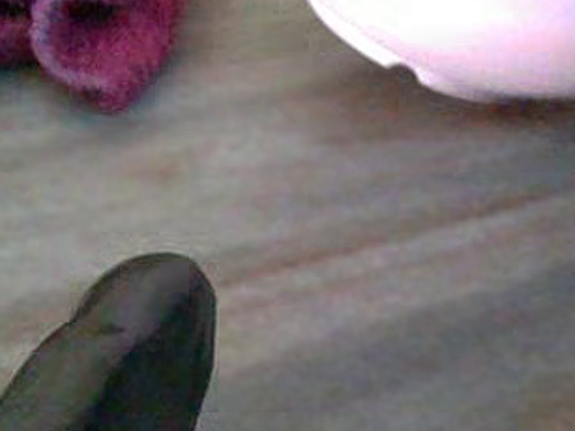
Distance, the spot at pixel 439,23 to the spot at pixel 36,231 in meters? I get 0.087 m.
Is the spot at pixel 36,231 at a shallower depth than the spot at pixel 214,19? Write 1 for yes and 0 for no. 1
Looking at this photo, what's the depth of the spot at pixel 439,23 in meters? It's about 0.149 m away.
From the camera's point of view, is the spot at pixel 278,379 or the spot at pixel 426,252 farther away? The spot at pixel 426,252, I'd say.
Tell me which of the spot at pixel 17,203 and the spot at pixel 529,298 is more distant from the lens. The spot at pixel 17,203, it's more distant.
